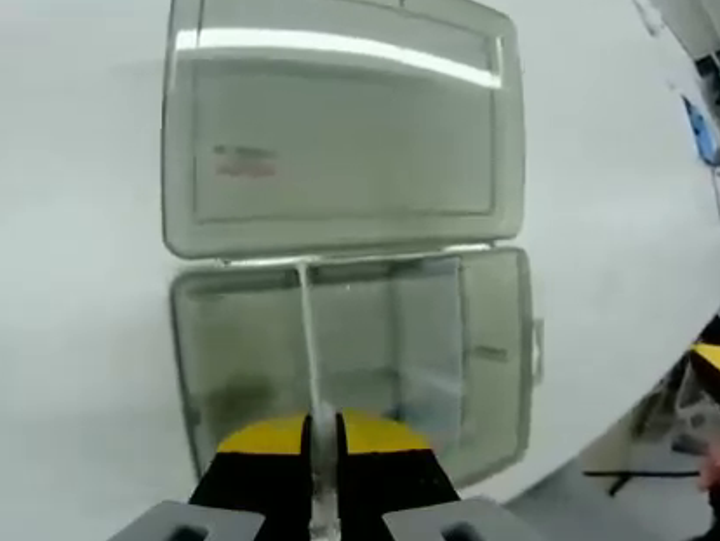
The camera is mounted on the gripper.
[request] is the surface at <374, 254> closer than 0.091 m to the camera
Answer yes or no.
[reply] no
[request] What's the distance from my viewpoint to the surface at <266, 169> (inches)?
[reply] About 5.1 in from the camera.
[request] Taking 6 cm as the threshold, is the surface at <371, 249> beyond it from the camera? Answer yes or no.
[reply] yes
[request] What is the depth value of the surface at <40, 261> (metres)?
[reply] That's 0.125 m.
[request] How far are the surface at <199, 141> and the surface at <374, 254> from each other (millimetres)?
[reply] That's roughly 80 mm.
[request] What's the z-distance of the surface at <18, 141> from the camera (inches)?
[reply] The surface at <18, 141> sits about 4.6 in away.
